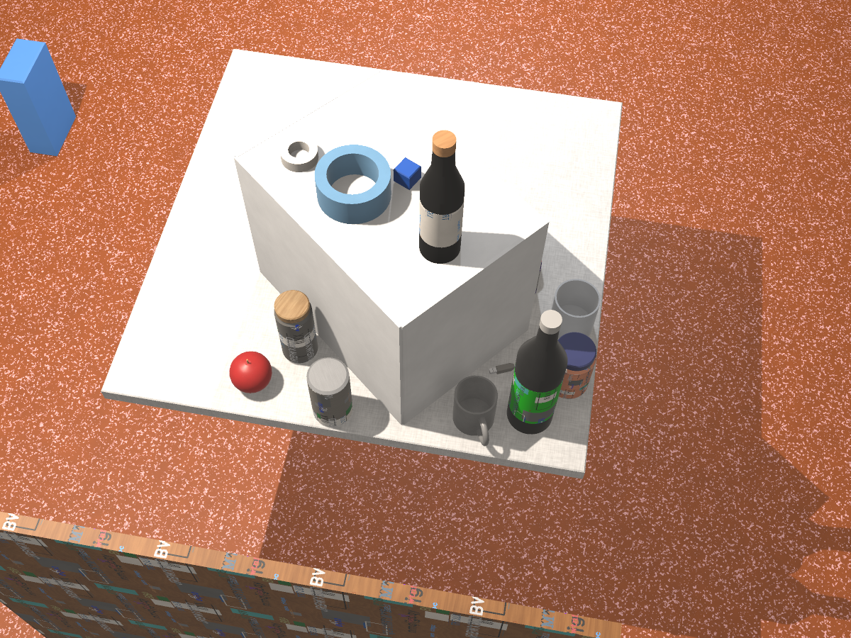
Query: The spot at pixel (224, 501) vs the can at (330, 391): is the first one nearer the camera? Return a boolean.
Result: false
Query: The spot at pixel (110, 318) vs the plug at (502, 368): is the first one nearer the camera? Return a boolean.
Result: false
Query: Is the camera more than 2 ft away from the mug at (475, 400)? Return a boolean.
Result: true
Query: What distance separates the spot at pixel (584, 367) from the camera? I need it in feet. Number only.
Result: 5.2
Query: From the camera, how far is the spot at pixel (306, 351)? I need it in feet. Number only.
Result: 5.5
